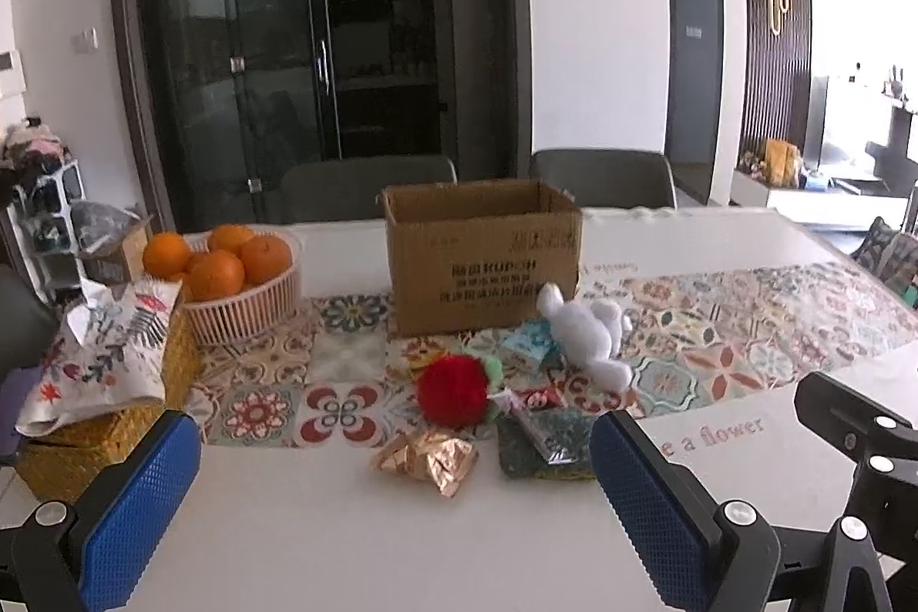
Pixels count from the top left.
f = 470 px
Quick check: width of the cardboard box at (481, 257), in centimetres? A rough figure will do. 23 cm
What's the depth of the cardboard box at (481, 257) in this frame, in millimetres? 541 mm
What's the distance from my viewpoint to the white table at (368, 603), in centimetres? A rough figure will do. 29 cm
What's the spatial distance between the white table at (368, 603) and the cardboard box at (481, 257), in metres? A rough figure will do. 0.38 m
